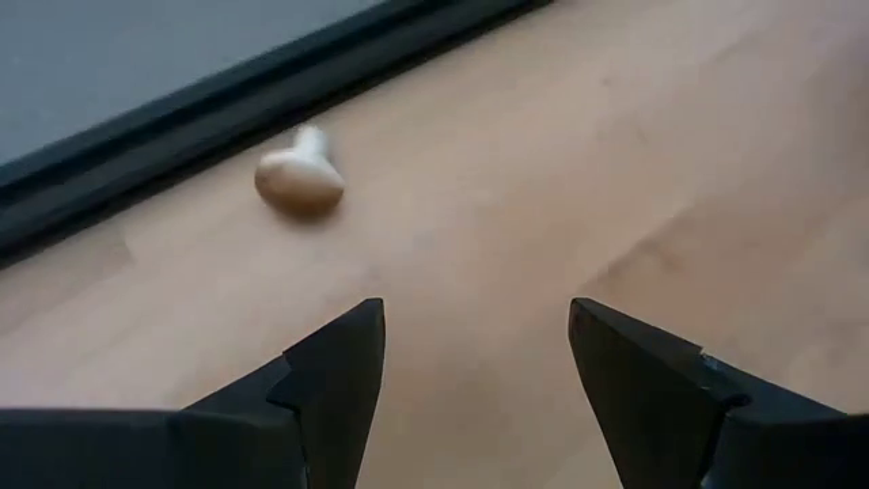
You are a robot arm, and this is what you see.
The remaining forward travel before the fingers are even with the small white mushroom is 6 centimetres.
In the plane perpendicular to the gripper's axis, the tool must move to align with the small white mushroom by 6 centimetres left and 2 centimetres up.
